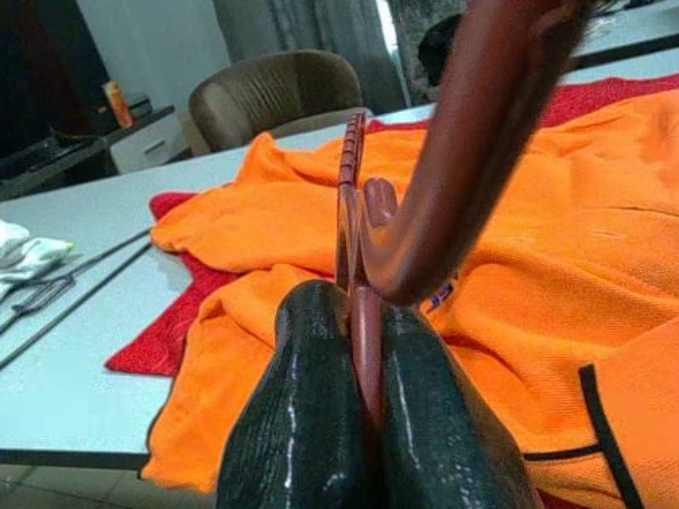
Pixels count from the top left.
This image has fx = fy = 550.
> Say the depth of the spot at pixel (445, 314).
0.271 meters
> Which is closer to the camera if you compare the spot at pixel (0, 306) and the spot at pixel (314, 292)?
The spot at pixel (314, 292)
> does the spot at pixel (128, 361) exceed 0.17 meters in distance from the camera
(Y/N)
Y
> Quick one: depth of the spot at pixel (675, 384)?
0.205 meters
> How much distance lies between the spot at pixel (513, 462) and the spot at pixel (0, 306), point to point?
0.682 meters
> Estimate the true distance between the spot at pixel (314, 292) and the spot at pixel (609, 251).
0.200 meters
> Need depth of the spot at pixel (609, 251) from the camera.
0.244 meters
